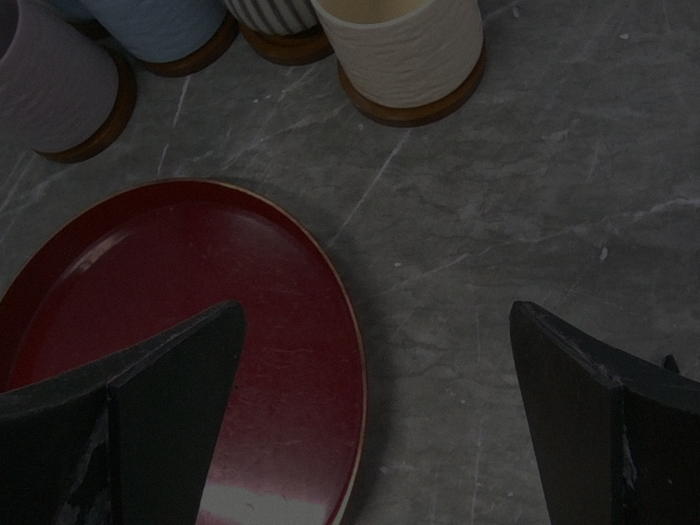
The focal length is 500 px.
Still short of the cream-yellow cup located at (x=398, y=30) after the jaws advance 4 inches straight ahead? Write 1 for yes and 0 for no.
1
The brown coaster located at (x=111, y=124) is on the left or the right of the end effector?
left
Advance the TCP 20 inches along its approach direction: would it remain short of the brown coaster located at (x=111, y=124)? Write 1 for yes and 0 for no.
0
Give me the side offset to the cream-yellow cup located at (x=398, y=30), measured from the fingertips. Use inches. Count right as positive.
0.3
